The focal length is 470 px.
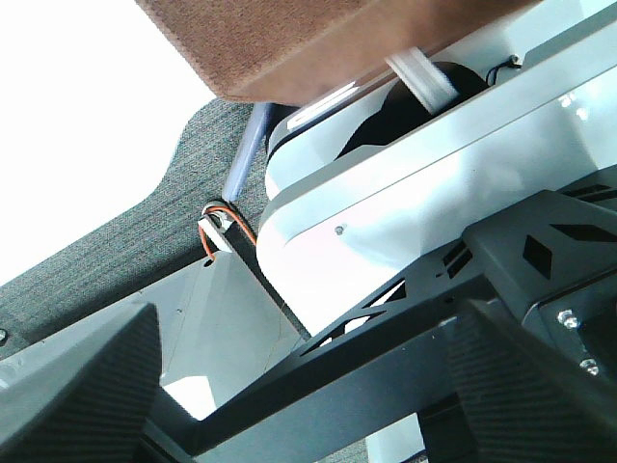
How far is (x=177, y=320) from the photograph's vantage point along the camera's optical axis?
3.733 feet

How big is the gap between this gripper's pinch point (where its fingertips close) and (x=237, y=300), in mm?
1131

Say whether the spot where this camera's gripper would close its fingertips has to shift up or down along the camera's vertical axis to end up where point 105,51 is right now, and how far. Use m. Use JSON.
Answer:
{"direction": "up", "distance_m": 0.104}

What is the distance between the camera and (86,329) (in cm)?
138.1

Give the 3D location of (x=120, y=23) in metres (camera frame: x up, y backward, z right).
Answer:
(0.083, -0.213, -0.082)

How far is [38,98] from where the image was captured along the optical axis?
8.99 inches

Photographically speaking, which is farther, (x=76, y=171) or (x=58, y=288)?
(x=58, y=288)

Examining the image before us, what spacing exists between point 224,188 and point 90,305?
584 millimetres

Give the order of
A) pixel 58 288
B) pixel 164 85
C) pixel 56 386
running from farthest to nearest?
pixel 58 288, pixel 164 85, pixel 56 386

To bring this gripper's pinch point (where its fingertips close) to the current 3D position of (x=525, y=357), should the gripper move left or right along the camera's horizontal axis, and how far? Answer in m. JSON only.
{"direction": "right", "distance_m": 0.041}

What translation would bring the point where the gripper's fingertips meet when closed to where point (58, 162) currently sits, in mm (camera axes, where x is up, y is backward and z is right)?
(56, -123, -126)

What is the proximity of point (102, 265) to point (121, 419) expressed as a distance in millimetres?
1359

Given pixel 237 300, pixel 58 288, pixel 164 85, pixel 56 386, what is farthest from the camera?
pixel 58 288

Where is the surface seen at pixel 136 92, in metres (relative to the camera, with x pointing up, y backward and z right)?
(0.056, -0.227, -0.081)

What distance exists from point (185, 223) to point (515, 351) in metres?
1.24

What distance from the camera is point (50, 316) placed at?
1.43m

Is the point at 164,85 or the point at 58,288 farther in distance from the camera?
the point at 58,288

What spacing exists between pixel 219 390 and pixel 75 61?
0.90m

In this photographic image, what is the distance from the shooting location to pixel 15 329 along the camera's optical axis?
1456 mm

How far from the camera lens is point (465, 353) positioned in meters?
0.11

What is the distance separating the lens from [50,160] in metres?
0.24

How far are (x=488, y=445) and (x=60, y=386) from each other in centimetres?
8.6

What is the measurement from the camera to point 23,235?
26.4cm

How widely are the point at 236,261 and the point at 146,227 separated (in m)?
0.26

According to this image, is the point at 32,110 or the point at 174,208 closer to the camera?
the point at 32,110

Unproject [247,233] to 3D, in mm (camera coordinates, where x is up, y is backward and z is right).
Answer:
(-63, -1272, -159)

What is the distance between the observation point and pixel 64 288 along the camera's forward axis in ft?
4.52
